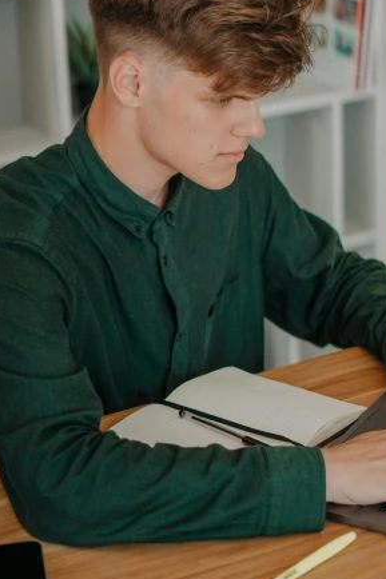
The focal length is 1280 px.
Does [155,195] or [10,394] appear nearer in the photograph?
[10,394]

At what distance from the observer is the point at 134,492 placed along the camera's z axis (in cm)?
129

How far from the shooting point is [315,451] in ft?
4.40

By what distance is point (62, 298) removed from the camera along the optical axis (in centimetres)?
149

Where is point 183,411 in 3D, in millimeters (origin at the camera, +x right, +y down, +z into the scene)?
(-11, 142, 1502)

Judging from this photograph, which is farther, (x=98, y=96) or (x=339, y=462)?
(x=98, y=96)

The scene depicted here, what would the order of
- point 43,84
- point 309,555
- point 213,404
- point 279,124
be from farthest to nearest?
point 279,124, point 43,84, point 213,404, point 309,555

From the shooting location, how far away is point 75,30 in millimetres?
2769

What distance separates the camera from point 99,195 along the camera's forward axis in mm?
1586

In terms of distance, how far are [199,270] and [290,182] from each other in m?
1.51

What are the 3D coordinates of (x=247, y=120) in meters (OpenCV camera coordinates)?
(0.07, -0.20, 1.51)

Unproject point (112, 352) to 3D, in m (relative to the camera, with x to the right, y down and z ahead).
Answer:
(-0.10, 0.08, 1.66)

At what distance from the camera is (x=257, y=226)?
187 cm

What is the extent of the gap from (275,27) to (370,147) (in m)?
1.66

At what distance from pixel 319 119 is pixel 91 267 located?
156 cm

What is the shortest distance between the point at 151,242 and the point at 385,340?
332 millimetres

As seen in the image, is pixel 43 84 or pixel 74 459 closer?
pixel 74 459

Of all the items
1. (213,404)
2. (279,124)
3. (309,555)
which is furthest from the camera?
(279,124)

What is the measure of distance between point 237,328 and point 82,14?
122 cm

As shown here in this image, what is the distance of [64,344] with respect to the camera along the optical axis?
4.66ft

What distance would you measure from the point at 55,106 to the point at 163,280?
1.13 m

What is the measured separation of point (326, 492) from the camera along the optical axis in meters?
1.31

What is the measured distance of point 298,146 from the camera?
3176 mm
